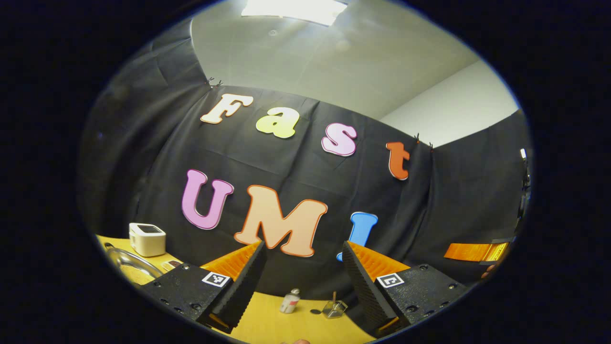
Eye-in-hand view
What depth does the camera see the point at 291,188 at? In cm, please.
63.8 centimeters
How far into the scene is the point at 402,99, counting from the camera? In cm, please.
106.2 centimeters
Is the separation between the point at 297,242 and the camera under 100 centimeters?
yes
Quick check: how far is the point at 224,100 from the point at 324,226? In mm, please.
1092 millimeters
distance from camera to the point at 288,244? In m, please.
0.550 meters
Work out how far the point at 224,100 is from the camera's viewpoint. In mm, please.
849 millimeters
